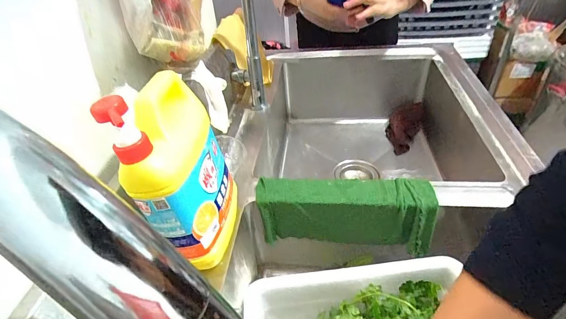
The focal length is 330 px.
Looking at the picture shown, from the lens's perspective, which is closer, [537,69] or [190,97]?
[190,97]

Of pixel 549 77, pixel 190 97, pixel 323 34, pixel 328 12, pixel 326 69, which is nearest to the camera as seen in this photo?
pixel 190 97

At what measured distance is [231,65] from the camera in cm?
71.1

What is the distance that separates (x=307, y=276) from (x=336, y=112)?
2.126ft

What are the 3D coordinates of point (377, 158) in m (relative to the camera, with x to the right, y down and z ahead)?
(0.259, -0.002, 0.899)

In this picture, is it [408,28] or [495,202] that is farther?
[408,28]

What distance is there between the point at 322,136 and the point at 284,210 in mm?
513

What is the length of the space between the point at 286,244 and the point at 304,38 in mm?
715

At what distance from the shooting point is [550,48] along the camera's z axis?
151.0cm

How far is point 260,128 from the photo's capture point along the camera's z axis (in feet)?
2.457

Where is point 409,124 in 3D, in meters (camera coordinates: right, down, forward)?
(0.360, -0.100, 0.938)

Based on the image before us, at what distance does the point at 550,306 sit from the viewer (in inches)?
10.89

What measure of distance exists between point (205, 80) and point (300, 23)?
51.1 centimetres

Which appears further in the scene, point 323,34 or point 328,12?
point 323,34

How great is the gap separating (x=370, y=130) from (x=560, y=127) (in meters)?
0.991

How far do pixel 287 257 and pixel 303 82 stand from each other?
1.886ft

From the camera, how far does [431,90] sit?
923 mm

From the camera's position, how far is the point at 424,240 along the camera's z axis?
0.522 meters

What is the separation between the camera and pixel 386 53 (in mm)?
919

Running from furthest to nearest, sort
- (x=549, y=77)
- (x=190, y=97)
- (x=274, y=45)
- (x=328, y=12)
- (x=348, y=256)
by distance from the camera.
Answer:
1. (x=274, y=45)
2. (x=549, y=77)
3. (x=328, y=12)
4. (x=348, y=256)
5. (x=190, y=97)

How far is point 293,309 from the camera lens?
52.4 cm

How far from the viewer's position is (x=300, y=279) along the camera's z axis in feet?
1.606

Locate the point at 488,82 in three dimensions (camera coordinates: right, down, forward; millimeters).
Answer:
(1009, -375, 1608)
